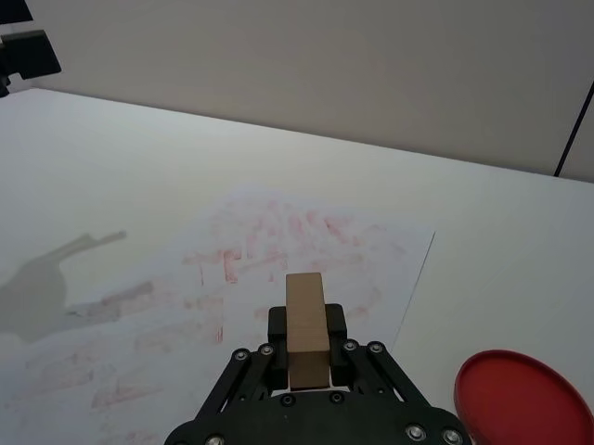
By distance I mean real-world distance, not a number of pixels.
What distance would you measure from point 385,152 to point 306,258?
22.1 centimetres

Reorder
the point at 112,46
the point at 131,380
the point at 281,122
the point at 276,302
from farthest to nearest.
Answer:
the point at 112,46, the point at 281,122, the point at 276,302, the point at 131,380

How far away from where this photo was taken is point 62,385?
0.216 meters

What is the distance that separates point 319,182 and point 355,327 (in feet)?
0.616

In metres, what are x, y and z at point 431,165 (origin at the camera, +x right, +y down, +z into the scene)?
(0.153, -0.066, 0.422)

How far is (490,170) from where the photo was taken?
16.20 inches

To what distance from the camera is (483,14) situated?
35.3 centimetres

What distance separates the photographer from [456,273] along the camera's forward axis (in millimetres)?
280

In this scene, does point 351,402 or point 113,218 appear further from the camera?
point 113,218

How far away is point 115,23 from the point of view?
0.556 meters

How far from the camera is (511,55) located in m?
0.360

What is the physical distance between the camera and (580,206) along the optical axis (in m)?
0.351

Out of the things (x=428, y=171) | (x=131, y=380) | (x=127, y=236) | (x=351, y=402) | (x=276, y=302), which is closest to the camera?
(x=351, y=402)

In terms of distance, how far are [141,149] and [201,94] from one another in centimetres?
15.3

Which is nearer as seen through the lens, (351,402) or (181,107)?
(351,402)

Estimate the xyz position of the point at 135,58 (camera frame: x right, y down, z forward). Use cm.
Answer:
(-26.1, -26.1, 57.6)

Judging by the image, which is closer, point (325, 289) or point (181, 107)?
point (325, 289)

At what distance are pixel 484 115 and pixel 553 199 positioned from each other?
116 mm

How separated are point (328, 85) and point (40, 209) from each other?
35.1cm

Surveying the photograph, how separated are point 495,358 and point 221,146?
0.373 metres

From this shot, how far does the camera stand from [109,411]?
0.204 meters

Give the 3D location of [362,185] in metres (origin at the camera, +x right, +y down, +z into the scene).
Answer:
(0.067, -0.038, 0.383)

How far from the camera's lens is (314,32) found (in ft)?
1.425
